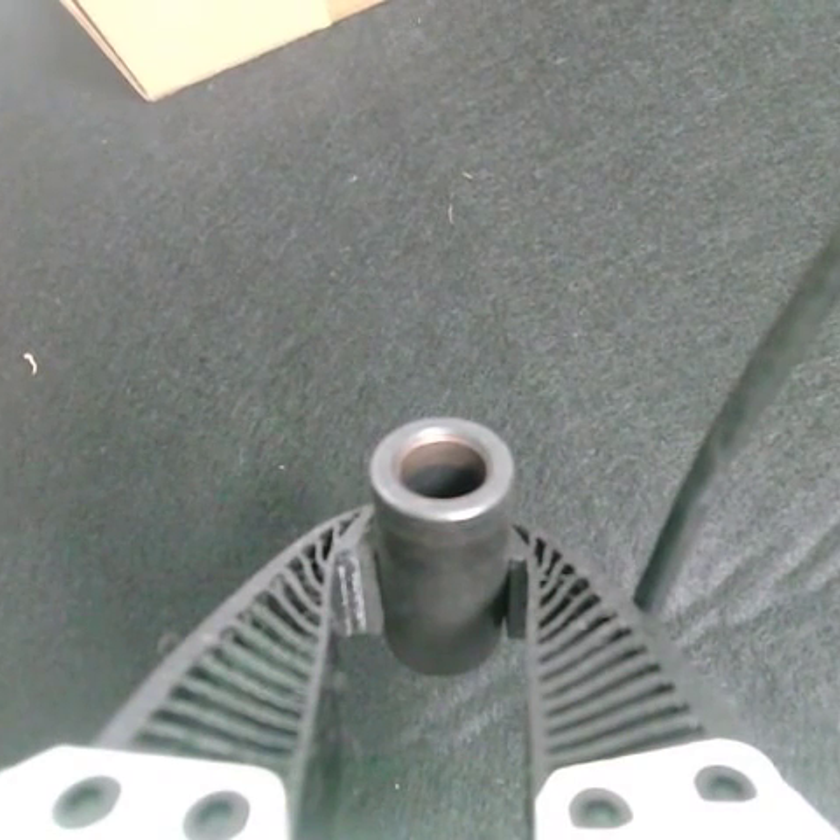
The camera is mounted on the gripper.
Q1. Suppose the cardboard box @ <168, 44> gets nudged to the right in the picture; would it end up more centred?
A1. yes

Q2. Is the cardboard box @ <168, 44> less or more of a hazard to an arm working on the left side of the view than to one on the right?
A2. more

